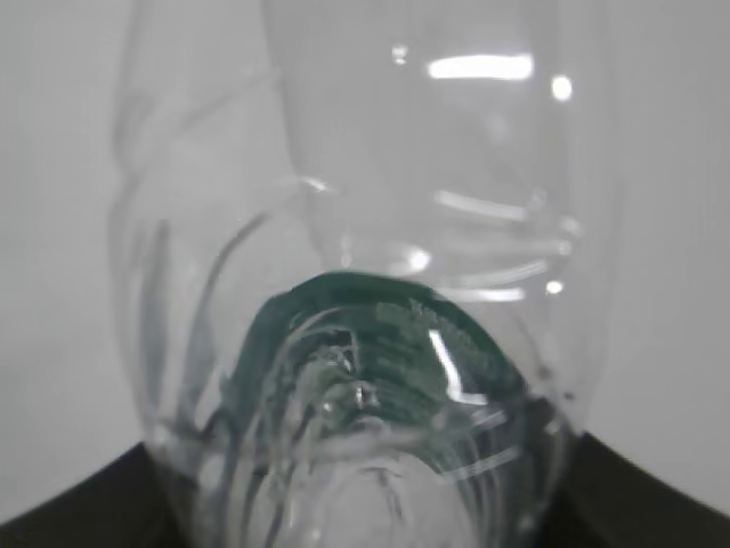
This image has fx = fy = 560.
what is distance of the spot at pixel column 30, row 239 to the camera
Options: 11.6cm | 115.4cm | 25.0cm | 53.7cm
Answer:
25.0cm
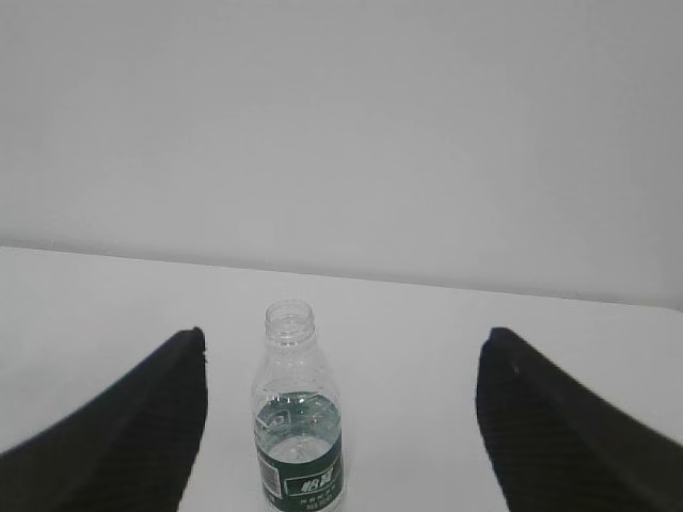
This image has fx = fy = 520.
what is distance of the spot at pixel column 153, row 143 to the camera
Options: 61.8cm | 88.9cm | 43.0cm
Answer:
61.8cm
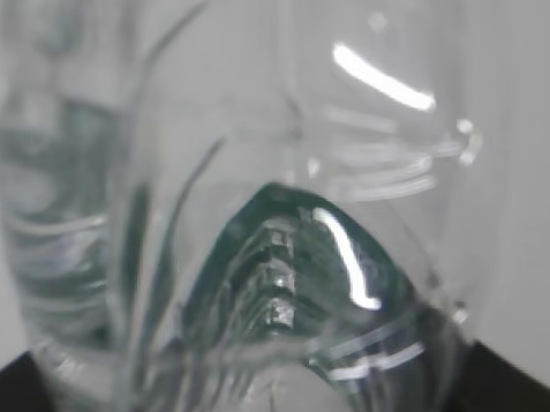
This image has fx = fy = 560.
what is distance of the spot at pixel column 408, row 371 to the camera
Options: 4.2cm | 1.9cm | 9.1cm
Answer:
9.1cm
